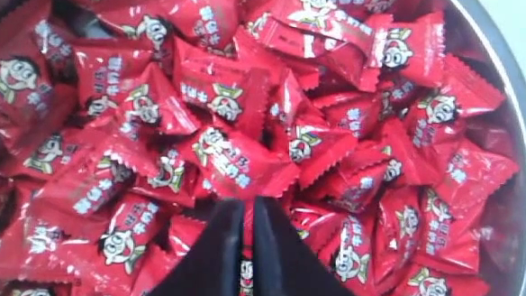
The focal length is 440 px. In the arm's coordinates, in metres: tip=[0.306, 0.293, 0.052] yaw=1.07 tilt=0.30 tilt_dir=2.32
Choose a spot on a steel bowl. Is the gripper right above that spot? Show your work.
Steel bowl: pixel (510, 102)
Where the gripper would land: (239, 195)
Offset right in the image: about 0.098 m
Offset up in the image: about 0.034 m
Image right, in the arm's axes = (cos(yaw), sin(yaw)) = (cos(1.07), sin(1.07)) = (0.480, 0.877)
Image up, in the arm's axes = (-sin(yaw), cos(yaw)) = (-0.877, 0.480)
Move = offset right * image right + offset up * image up = 0.098 * (0.480, 0.877) + 0.034 * (-0.877, 0.480) = (0.017, 0.102) m
New position = tip + move = (0.306, 0.293) + (0.017, 0.102) = (0.323, 0.395) m
Distance to move = sqrt(0.017^2 + 0.102^2) = 0.103 m
Lined up (within 0.02 m)? 0.103 >= 0.02, so no
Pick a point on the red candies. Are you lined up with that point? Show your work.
Red candies: pixel (226, 102)
Where the gripper would land: (239, 195)
Offset right in the image: about -0.005 m
Offset up in the image: about 0.032 m
Image right, in the arm's axes = (cos(yaw), sin(yaw)) = (cos(1.07), sin(1.07)) = (0.480, 0.877)
Image up, in the arm's axes = (-sin(yaw), cos(yaw)) = (-0.877, 0.480)
Move = offset right * image right + offset up * image up = -0.005 * (0.480, 0.877) + 0.032 * (-0.877, 0.480) = (-0.030, 0.011) m
New position = tip + move = (0.306, 0.293) + (-0.030, 0.011) = (0.276, 0.304) m
Distance to move = sqrt((-0.030)^2 + 0.011^2) = 0.032 m
Lined up (within 0.02 m)? 0.032 >= 0.02, so no
